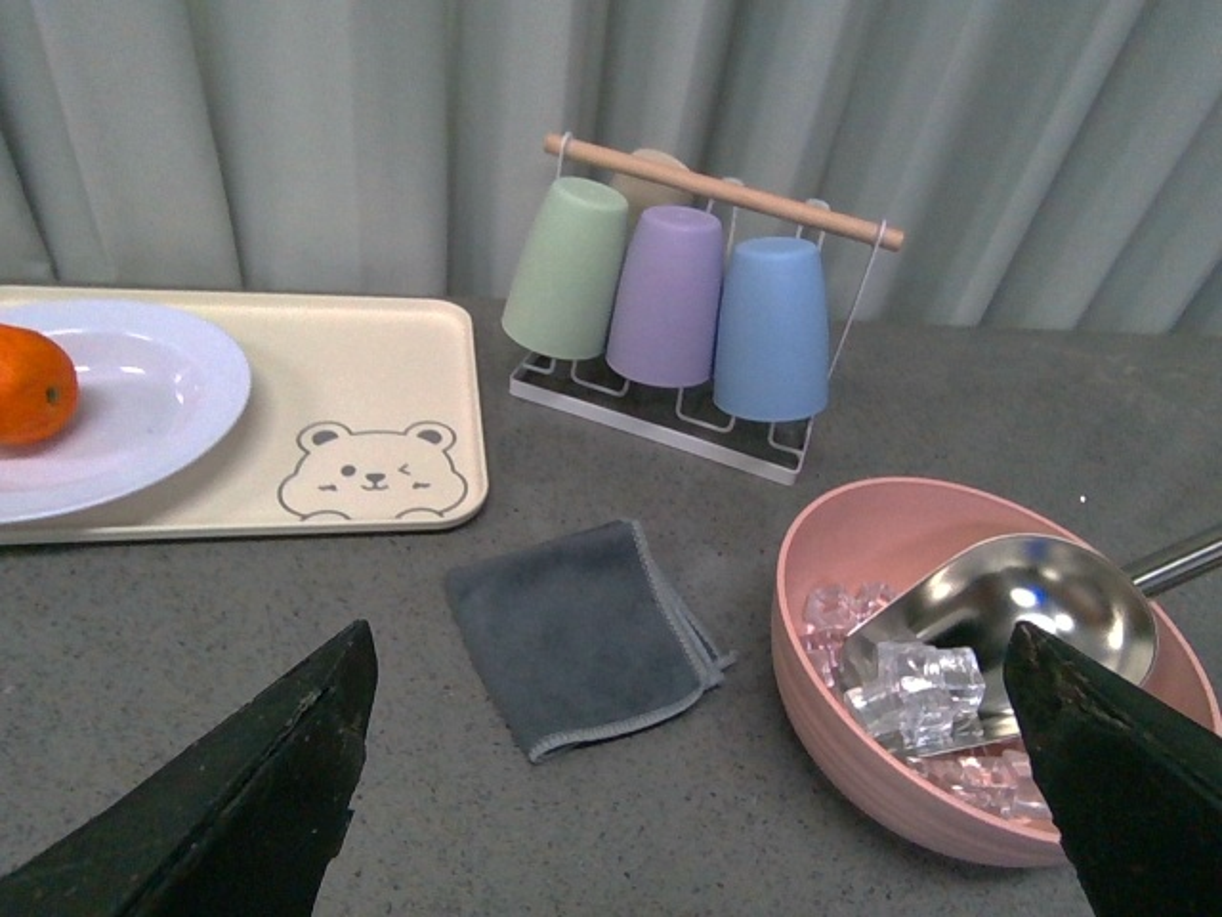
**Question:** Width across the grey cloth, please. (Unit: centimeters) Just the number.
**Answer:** 12

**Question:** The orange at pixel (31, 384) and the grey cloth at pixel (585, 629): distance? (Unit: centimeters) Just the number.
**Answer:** 35

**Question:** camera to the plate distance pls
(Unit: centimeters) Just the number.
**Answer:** 51

